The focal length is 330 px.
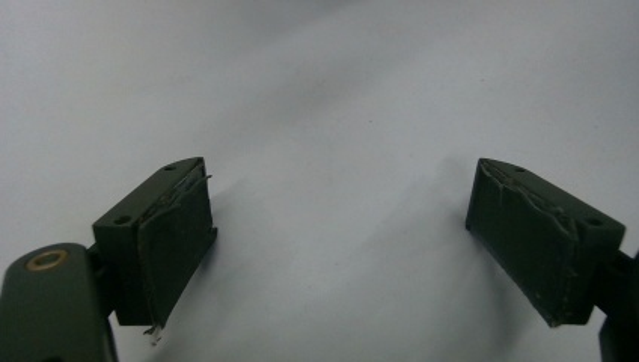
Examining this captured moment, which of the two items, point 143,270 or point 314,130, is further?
point 314,130

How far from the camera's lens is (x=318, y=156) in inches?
4.44

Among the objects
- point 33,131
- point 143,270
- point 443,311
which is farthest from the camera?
point 33,131

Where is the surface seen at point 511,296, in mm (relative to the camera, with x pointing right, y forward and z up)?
(55, 94, -33)

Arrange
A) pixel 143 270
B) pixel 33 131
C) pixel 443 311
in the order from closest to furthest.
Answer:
pixel 143 270, pixel 443 311, pixel 33 131

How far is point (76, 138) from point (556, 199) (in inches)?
5.73

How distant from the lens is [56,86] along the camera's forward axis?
0.125 m

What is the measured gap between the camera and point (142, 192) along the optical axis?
71 mm

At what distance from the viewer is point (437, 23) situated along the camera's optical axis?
5.61 inches

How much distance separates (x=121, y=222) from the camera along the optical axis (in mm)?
62

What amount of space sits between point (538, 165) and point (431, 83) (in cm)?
4.8

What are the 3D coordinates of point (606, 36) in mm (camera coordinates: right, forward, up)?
(123, 140, 62)

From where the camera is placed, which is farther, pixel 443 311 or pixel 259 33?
pixel 259 33

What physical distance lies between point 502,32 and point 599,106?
0.048 meters

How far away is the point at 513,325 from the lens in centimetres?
9.1

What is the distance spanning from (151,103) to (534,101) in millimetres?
145

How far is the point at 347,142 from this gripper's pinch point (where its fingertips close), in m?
0.016

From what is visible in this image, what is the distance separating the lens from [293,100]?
0.123 metres

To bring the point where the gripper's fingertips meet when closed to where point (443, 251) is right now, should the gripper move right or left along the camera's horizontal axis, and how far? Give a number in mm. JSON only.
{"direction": "right", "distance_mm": 28}

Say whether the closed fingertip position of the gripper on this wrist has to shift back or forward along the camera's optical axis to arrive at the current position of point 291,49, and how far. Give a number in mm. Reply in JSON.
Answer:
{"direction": "forward", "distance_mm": 23}

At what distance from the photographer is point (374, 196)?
107 millimetres

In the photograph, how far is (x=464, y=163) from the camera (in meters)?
0.112

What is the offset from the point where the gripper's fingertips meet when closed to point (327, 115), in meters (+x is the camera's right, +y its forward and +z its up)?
(-0.007, 0.009, 0.026)

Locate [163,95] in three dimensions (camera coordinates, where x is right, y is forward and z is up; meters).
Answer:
(-0.059, 0.123, 0.032)

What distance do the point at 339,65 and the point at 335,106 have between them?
0.067ft

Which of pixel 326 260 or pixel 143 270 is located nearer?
pixel 143 270
